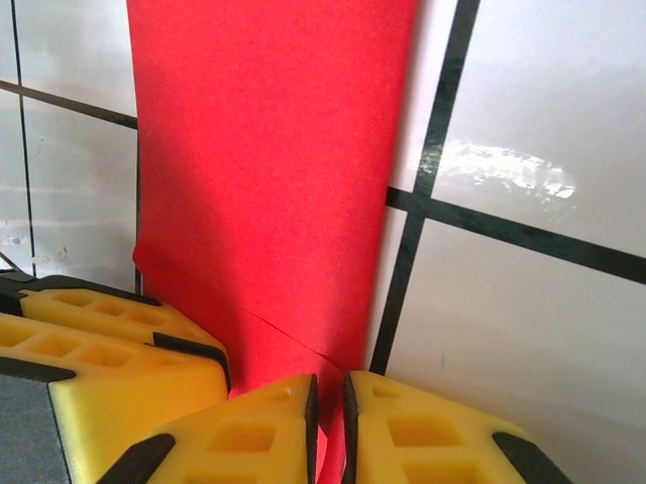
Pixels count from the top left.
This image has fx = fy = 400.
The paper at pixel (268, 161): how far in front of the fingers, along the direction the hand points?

Approx. 3.0cm.

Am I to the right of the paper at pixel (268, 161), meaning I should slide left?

yes

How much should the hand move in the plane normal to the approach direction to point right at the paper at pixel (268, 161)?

Left by 1.5cm / up by 4.7cm.

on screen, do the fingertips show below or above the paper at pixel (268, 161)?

Below.

